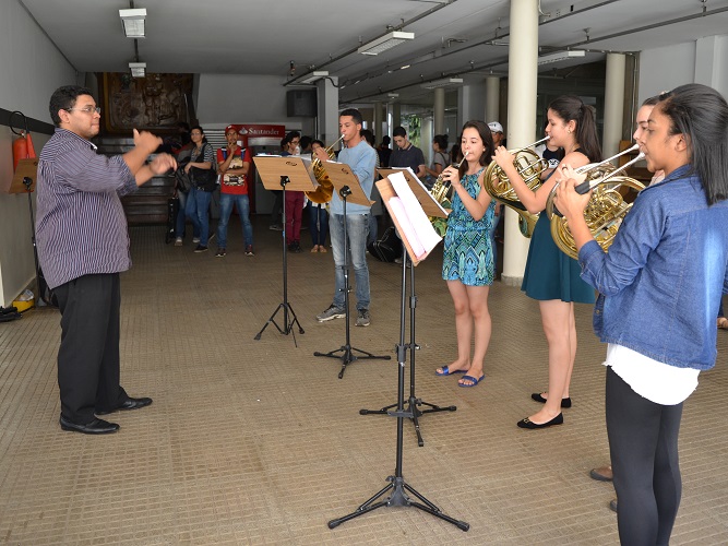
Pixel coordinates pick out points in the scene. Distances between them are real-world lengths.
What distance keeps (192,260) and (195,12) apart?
10.1 feet

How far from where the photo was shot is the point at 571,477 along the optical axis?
3133 millimetres

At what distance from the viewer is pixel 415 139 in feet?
83.3

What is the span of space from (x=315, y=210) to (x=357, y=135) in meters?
4.63

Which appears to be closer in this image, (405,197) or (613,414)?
(613,414)

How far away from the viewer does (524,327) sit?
5.70 m

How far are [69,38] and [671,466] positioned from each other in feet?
34.1

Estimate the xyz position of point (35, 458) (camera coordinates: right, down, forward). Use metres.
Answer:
(-1.56, 0.88, 3.36)

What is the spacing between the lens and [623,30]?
987 cm

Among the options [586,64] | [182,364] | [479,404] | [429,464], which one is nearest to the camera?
[429,464]

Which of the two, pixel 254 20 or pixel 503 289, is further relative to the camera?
pixel 254 20

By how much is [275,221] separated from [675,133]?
451 inches

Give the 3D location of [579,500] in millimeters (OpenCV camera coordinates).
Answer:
(899, 951, 2932)

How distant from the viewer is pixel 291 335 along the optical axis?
552cm

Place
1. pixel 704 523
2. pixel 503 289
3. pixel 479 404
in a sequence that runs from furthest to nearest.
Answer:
1. pixel 503 289
2. pixel 479 404
3. pixel 704 523

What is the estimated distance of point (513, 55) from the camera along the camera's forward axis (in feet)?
24.2

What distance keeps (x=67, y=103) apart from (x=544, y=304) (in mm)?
2578

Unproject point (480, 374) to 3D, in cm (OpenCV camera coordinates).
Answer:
(73, 63, 437)

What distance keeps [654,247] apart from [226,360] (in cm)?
353

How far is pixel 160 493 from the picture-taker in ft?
9.87

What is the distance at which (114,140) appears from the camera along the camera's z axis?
15.0 meters

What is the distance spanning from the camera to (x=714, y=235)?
1872 mm

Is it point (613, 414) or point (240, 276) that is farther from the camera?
point (240, 276)
